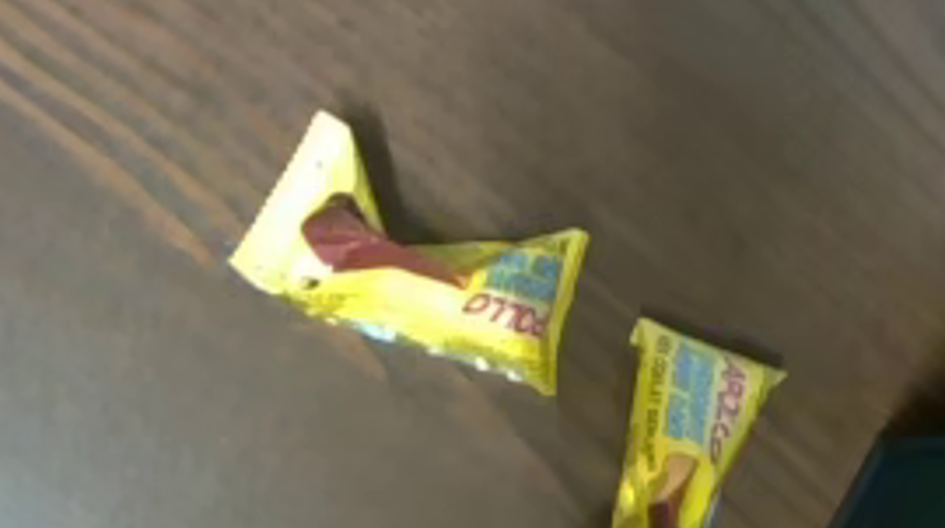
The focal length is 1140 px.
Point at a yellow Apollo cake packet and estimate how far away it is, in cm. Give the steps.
Location: (460, 295)
Opposite edges: (273, 193), (562, 327)
Apparent size = √((562 − 273)² + (327 − 193)²) = 319 px
Physical size ≈ 9.6 cm
Distance from the camera = focal length × physical size ÷ apparent size = 1140 × 9.6 ÷ 319 = 34.3 cm
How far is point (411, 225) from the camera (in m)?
0.367
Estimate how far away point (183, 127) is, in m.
0.346
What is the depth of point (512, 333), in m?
0.346
